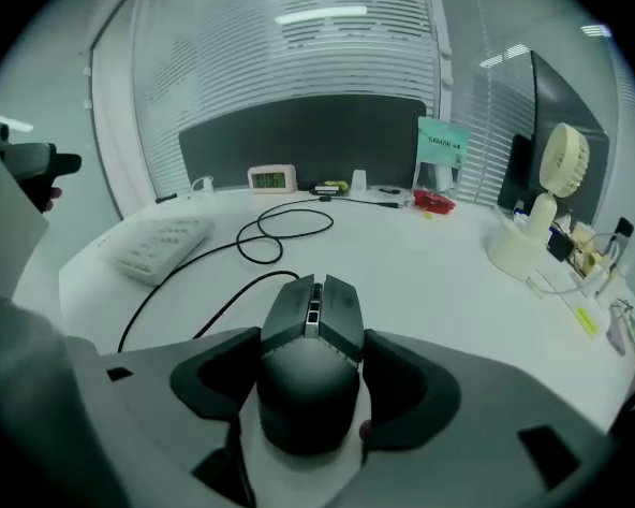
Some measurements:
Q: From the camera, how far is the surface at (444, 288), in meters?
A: Around 0.157 meters.
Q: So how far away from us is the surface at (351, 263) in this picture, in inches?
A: 7.7 inches from the camera.
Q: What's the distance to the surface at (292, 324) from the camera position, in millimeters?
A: It's about 93 millimeters away.
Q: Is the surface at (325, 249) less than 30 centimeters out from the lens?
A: Yes
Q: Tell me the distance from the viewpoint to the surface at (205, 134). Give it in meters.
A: About 0.407 meters from the camera.
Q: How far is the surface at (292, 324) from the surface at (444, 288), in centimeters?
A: 17.1 centimeters or so.
